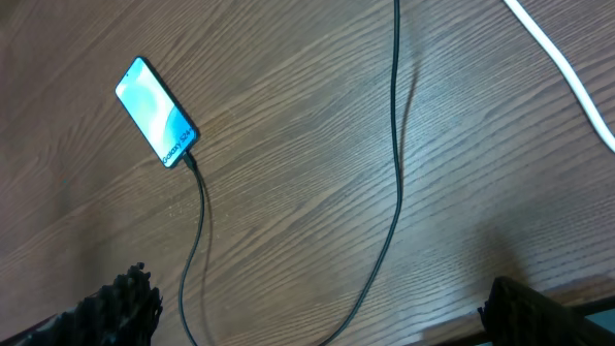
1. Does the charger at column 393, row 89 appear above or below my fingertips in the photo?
Above
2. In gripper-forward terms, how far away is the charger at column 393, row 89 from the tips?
Approx. 295 millimetres
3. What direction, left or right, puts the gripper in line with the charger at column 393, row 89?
Right
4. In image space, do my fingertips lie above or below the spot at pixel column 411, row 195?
Below
